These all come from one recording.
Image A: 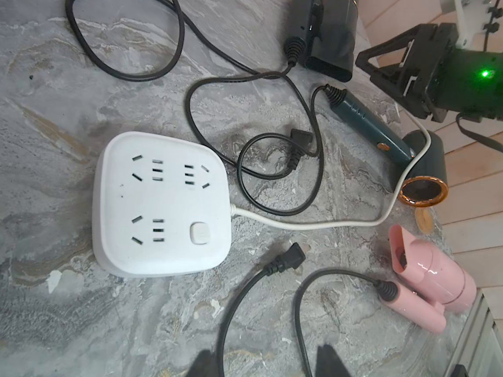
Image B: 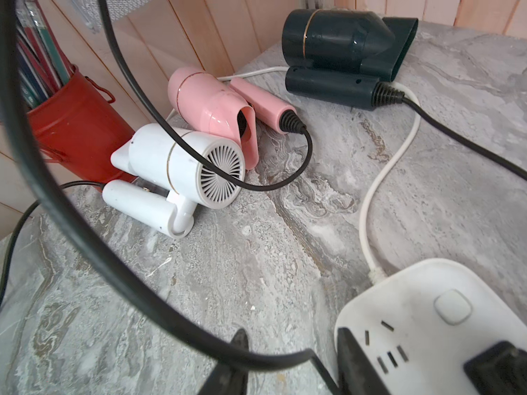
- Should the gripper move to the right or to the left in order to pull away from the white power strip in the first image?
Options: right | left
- right
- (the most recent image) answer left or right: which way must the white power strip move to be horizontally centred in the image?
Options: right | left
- left
